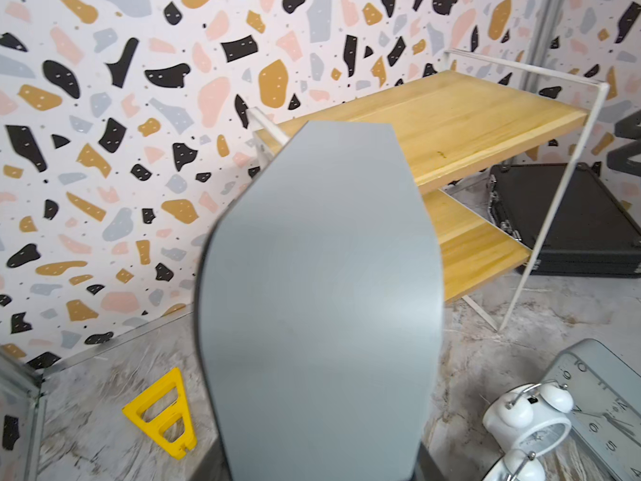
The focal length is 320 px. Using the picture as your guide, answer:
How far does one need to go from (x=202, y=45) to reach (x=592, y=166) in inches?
32.38

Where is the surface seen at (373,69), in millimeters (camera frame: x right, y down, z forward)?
(96, -287, 597)

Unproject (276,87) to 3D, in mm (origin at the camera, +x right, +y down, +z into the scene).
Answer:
(-72, -231, 533)

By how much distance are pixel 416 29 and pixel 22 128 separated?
2.025 feet

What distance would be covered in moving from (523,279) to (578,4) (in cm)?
57.2

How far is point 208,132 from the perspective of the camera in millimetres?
517

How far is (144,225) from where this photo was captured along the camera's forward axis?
1.761 feet

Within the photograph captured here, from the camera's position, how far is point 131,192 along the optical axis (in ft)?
1.645

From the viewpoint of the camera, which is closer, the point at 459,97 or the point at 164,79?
the point at 459,97

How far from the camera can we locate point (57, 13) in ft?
1.214

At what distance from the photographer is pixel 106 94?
16.80 inches

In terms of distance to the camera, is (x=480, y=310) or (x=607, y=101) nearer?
(x=480, y=310)

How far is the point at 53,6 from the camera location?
366 millimetres

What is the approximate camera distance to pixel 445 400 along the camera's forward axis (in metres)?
0.454

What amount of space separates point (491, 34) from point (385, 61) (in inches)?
10.07

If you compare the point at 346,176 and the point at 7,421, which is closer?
the point at 346,176

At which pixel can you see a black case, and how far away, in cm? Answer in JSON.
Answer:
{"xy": [583, 229], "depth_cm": 59.2}

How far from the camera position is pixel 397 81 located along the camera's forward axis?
63.2 cm
